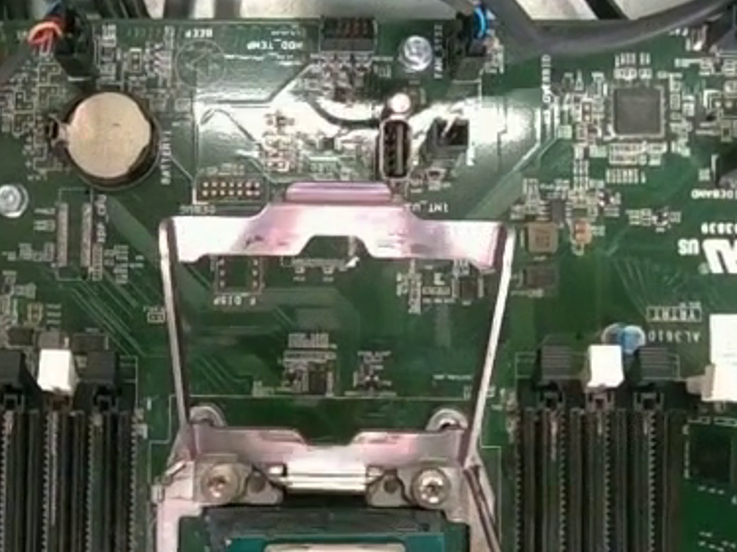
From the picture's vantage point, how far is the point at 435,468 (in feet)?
0.561

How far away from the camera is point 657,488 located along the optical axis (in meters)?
0.175

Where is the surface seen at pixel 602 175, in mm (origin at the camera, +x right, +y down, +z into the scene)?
(53, -23, 188)

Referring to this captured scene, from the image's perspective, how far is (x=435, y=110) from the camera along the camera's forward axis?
18.8 centimetres

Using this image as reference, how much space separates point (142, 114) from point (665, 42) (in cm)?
12.3

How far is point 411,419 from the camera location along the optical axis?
177 mm

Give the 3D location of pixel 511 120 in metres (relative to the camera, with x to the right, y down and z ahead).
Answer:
(0.033, -0.036, 0.189)

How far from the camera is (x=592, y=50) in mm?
184

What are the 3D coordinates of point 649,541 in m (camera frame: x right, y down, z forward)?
(0.062, 0.058, 0.174)

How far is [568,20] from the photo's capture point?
0.189m

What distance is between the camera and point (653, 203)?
0.188 meters

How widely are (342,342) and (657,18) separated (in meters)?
0.101

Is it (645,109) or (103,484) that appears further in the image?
(645,109)

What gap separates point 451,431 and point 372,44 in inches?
3.56

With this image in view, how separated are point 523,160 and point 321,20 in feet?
0.188

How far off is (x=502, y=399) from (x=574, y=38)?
81 millimetres

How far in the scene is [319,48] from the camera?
187 mm

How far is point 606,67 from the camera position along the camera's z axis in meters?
0.192
